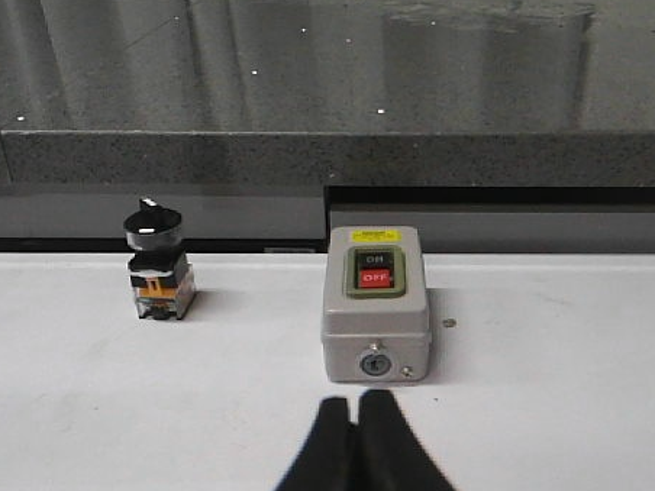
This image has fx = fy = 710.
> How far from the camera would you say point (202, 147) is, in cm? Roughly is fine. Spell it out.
Forty-nine centimetres
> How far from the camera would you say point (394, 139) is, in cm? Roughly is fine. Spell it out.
Forty-eight centimetres
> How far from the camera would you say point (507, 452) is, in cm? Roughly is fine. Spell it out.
Thirty-four centimetres
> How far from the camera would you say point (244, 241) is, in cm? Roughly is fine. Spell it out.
Fifty-four centimetres
